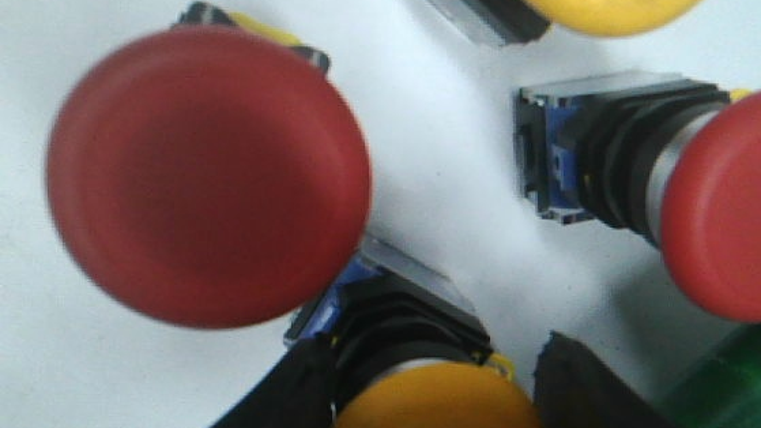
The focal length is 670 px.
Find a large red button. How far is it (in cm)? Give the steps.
Pixel: (210, 161)
Edges: (208, 27), (208, 326)
Apparent span = 326 - 27 = 299 px
Physical span ~ 3.7 cm
Depth = focal length * physical span / apparent span = 670 * 3.7 / 299 = 8.3 cm
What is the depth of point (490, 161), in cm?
17.2
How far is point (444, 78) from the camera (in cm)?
16.3
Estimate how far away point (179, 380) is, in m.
0.17
